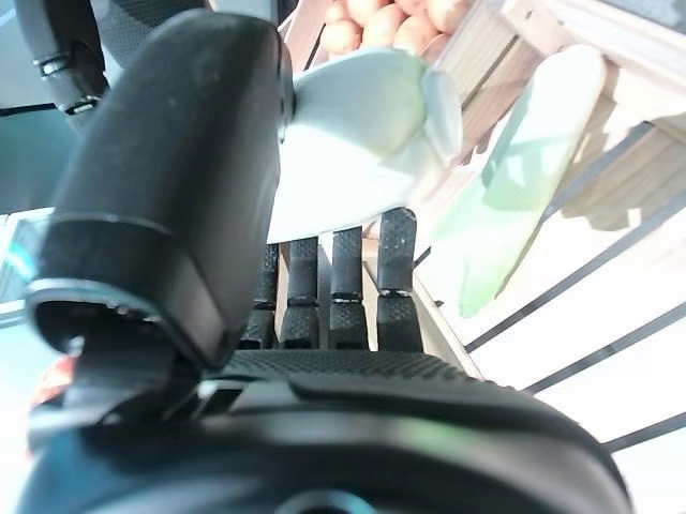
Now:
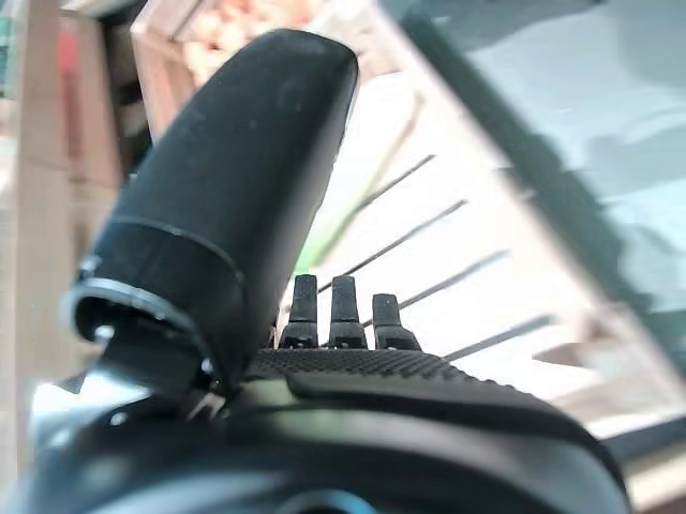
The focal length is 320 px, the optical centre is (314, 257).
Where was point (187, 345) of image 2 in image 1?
on the gripper
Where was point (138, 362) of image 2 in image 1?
on the gripper
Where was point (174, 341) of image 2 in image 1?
on the gripper
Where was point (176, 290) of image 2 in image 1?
on the gripper
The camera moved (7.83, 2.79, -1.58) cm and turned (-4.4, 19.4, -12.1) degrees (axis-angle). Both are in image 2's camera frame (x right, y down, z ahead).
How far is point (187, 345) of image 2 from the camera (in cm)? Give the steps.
In image 1: it moves with the camera, so can't triangulate
Estimated depth ≈ 5.3 cm
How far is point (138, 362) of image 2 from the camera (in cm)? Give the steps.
In image 1: it moves with the camera, so can't triangulate
Estimated depth ≈ 5.0 cm
